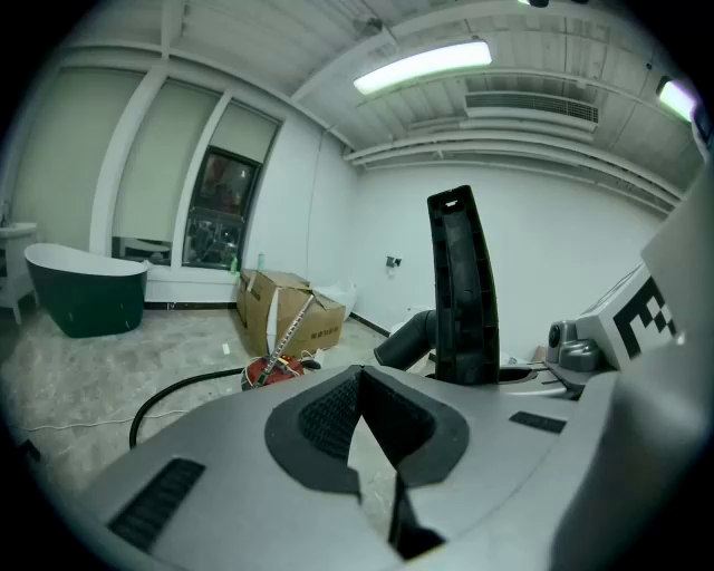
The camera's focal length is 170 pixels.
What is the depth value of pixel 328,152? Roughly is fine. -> Around 7ft
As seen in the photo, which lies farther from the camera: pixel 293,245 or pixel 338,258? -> Pixel 338,258
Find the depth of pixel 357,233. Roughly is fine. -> Around 9ft
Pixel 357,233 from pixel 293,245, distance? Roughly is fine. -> Around 3ft
